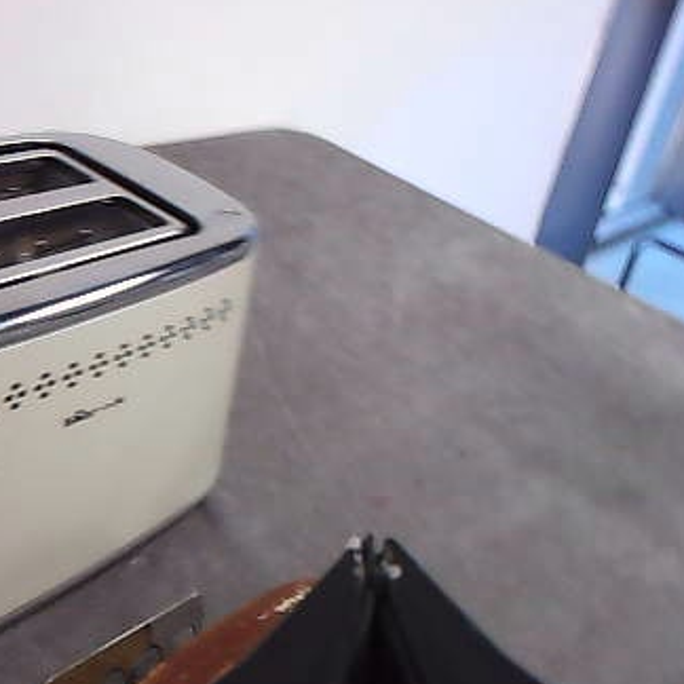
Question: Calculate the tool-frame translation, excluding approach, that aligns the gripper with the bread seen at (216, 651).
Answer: left: 48 millimeters and down: 107 millimeters

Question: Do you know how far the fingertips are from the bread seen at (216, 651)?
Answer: 174 millimeters

